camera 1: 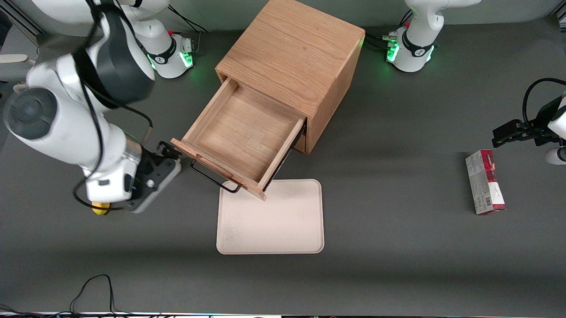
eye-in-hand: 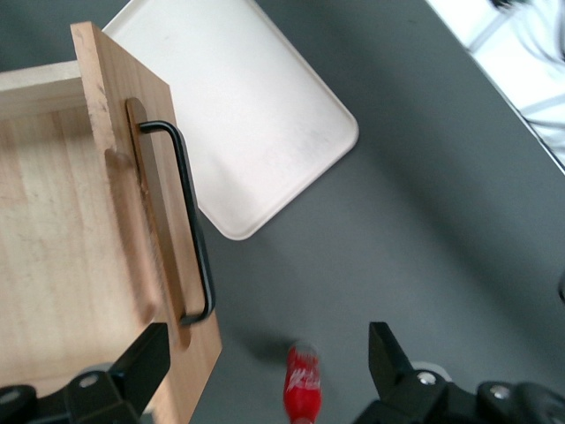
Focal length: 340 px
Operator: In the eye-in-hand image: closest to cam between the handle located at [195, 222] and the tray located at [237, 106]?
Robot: handle
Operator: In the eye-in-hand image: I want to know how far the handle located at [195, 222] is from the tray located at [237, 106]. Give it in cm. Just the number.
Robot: 34.5
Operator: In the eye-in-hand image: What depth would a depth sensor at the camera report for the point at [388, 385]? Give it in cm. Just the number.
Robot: 11.0
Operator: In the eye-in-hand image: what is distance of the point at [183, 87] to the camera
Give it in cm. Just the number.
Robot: 52.4
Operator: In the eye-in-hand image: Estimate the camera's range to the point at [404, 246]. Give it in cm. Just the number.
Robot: 53.7
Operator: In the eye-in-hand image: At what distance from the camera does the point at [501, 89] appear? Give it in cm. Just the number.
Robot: 50.1
